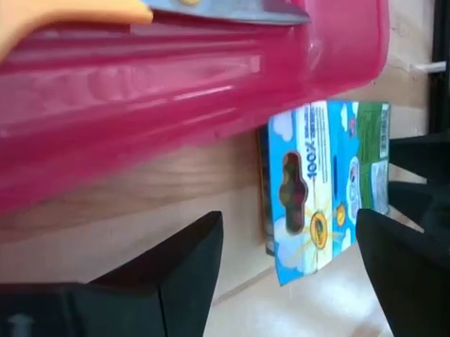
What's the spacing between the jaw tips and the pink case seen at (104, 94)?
~7.1 cm
